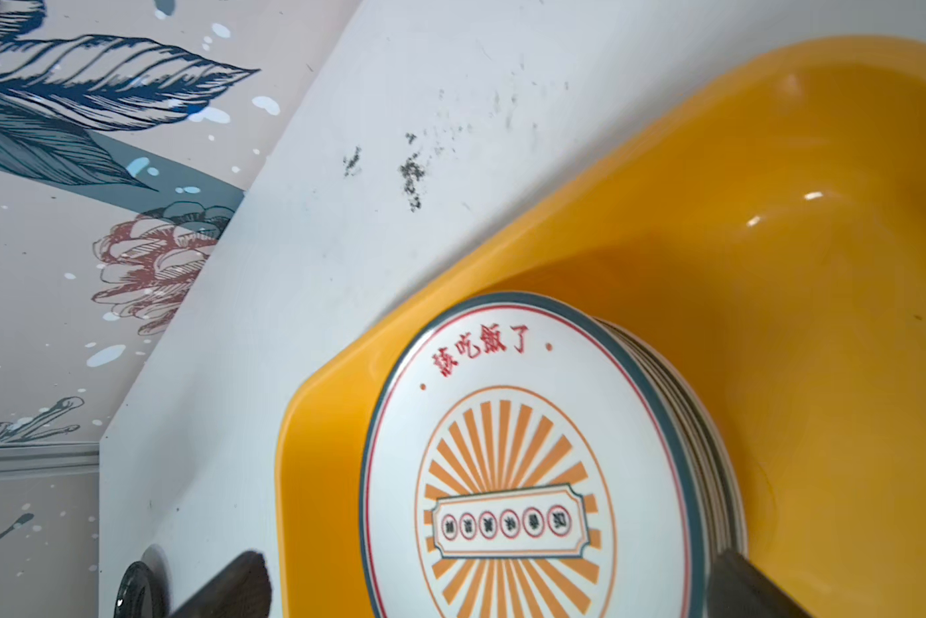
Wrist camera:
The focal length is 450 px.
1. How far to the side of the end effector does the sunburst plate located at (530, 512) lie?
right 0.019 m
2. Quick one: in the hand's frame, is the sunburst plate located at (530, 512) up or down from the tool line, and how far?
down 0.068 m
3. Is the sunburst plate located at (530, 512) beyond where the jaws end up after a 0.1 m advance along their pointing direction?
no
